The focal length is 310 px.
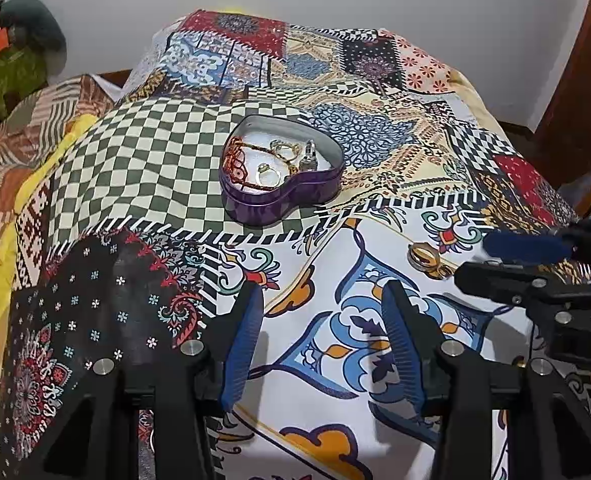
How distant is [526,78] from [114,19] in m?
2.393

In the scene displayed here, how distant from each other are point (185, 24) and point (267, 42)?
0.191 metres

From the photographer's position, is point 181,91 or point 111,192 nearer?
point 111,192

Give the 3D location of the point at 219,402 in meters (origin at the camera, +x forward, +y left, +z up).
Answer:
(0.069, 0.020, -0.041)

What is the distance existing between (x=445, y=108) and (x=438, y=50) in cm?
110.6

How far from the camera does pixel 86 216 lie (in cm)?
20.8

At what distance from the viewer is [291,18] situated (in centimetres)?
114.5

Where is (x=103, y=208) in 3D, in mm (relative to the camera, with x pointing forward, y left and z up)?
(205, 148, 20)

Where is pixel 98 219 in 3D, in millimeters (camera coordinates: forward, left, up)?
(201, 149, 12)

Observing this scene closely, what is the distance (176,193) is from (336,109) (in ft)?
0.673

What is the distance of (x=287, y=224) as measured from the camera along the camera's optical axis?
0.767 ft

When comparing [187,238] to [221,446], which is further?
[187,238]

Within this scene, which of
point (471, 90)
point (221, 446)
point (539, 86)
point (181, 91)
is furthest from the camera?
point (539, 86)

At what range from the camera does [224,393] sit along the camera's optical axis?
71 millimetres

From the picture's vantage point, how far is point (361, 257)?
7.14 inches

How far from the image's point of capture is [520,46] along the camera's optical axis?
47.69 inches

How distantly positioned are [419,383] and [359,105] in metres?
0.368

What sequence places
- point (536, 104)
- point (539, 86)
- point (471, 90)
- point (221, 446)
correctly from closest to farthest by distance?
point (221, 446) → point (471, 90) → point (539, 86) → point (536, 104)

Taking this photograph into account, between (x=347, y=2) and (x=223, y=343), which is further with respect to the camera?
(x=347, y=2)

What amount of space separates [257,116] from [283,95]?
20.6cm

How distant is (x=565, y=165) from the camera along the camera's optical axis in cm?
131.5

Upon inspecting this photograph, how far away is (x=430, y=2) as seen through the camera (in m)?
1.070

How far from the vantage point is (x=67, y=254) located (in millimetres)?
183
